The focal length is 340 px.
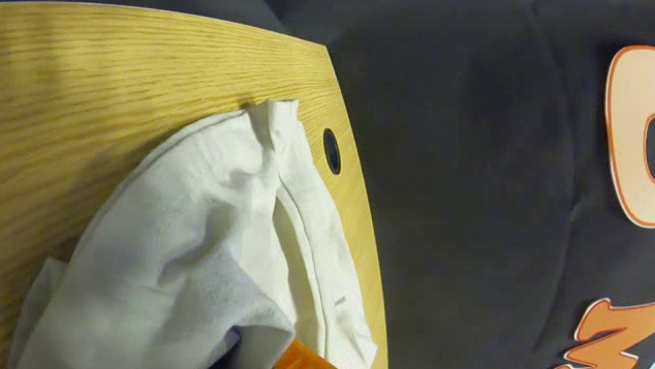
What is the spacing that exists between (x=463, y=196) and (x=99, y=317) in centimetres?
49.5

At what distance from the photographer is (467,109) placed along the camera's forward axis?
17.12 inches

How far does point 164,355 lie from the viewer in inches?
3.13

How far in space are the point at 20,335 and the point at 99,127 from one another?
96 millimetres

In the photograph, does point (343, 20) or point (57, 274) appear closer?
point (57, 274)

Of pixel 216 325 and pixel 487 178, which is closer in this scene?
pixel 216 325

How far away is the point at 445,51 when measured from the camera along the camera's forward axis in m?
0.41

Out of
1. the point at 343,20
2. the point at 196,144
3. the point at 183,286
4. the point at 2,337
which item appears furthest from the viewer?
the point at 343,20

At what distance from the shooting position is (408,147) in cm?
49.1

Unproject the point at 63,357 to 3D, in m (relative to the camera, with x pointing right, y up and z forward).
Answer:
(-0.070, -0.057, 0.058)

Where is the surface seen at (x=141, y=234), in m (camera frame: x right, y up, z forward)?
(-0.063, -0.020, 0.098)

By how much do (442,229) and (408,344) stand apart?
1.075ft

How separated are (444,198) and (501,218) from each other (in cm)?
10.1

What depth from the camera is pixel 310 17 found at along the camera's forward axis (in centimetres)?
45.2

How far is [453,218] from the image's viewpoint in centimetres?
50.0

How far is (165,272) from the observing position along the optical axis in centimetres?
9.9

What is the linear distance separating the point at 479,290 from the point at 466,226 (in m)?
0.15

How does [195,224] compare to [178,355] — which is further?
[195,224]

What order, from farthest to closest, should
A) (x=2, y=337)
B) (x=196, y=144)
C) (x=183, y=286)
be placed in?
(x=196, y=144) > (x=183, y=286) > (x=2, y=337)

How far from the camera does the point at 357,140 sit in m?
0.52

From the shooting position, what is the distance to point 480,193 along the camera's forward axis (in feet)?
1.53

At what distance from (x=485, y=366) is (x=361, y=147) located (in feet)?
1.96

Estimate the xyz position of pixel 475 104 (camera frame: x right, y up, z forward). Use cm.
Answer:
(21.7, 12.4, 42.7)
